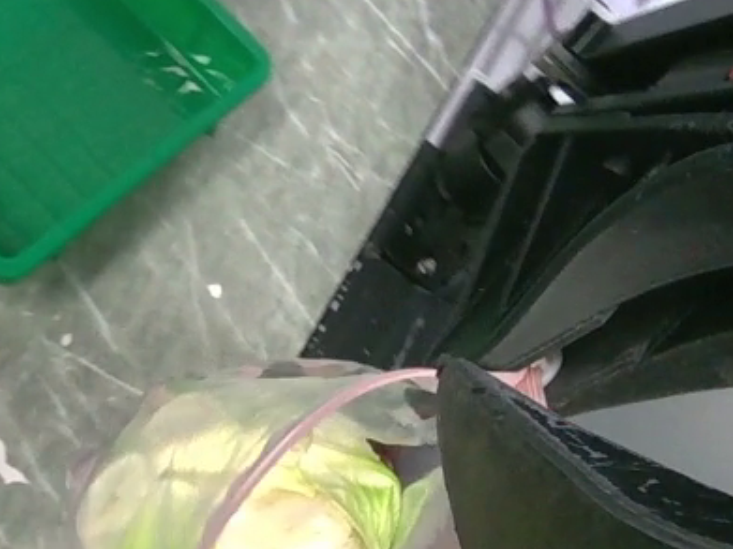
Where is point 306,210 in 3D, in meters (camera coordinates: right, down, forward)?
(-0.046, -0.047, 0.601)

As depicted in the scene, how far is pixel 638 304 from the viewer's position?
18.9 centimetres

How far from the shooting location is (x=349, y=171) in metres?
0.63

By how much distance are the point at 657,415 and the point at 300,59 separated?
0.40 metres

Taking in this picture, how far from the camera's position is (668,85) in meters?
0.17

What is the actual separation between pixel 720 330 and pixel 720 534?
97mm

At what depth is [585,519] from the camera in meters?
0.09

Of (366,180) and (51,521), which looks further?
(366,180)

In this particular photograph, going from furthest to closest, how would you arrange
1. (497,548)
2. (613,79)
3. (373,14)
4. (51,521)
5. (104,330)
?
1. (373,14)
2. (104,330)
3. (51,521)
4. (613,79)
5. (497,548)

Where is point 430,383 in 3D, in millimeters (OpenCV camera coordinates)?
(15, 27, 209)

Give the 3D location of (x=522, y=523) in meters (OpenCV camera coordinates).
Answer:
(0.019, 0.032, 0.107)

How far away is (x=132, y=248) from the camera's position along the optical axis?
0.53 m

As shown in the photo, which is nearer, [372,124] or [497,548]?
[497,548]

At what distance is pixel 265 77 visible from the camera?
0.55 meters

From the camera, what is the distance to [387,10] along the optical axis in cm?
70.7

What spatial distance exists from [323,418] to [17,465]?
304 millimetres

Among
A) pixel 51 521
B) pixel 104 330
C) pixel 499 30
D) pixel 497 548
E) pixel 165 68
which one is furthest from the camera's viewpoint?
pixel 499 30

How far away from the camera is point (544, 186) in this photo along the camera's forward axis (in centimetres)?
21.1

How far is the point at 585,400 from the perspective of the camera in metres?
0.19

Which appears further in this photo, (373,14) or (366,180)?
(373,14)

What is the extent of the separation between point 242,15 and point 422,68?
0.534ft

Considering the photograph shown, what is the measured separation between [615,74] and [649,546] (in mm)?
142

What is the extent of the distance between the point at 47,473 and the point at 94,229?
0.528ft
